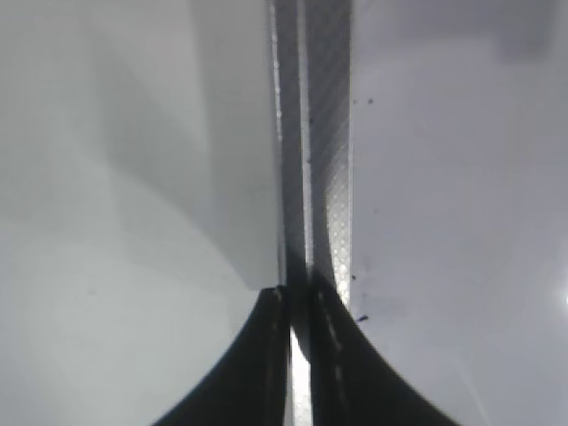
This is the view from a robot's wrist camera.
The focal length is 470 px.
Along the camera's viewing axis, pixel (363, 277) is 0.134 meters out.
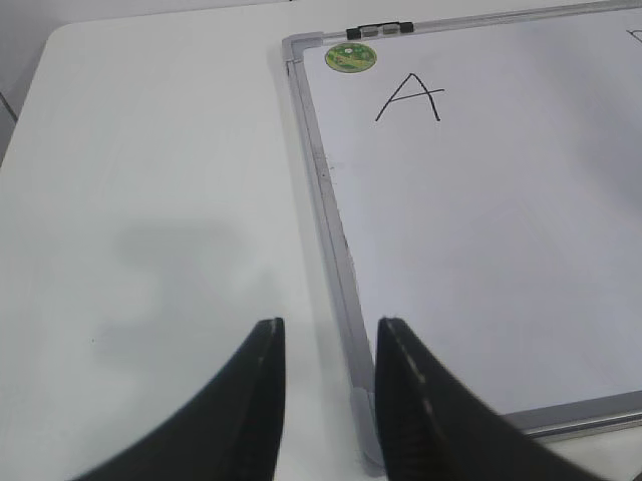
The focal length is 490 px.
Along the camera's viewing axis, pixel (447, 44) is 0.560 meters out.
